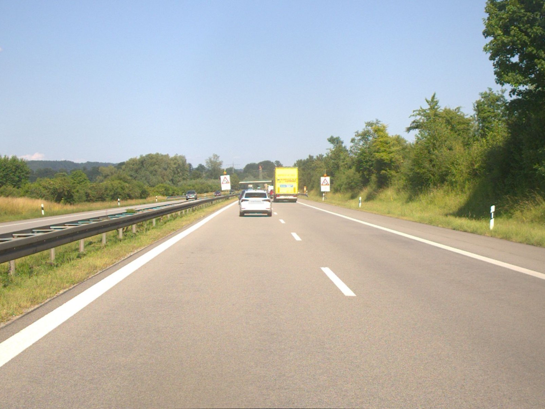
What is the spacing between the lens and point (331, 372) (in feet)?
31.6

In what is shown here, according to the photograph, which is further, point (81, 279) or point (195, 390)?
point (81, 279)

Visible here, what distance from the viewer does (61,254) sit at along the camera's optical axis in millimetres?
23345

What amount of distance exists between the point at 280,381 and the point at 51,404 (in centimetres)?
189

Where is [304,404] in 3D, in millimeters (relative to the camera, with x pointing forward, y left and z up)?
(8217, -225, -1395)

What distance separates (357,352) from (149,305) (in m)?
4.62

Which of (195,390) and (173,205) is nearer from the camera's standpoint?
(195,390)

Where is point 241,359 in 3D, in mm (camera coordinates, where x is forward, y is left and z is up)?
(10344, 277, -1365)

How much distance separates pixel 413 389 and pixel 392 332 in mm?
3468

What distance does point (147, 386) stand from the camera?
8.86 meters

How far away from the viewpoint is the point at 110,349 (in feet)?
35.3

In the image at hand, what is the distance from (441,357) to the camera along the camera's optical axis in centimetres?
1037

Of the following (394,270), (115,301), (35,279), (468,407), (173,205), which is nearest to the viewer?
(468,407)

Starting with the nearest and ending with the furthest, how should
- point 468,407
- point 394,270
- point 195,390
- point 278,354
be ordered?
point 468,407 → point 195,390 → point 278,354 → point 394,270

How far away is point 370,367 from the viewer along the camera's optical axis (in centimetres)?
985

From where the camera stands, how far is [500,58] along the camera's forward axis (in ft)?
154

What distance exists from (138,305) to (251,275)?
5.25m

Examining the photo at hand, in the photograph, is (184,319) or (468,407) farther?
(184,319)

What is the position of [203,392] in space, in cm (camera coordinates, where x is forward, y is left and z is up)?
(868, 51, -139)

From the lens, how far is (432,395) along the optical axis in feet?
28.2

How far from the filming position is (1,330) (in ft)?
40.2

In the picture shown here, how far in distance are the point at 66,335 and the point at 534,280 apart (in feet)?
32.2

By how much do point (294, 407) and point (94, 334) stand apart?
13.8 ft
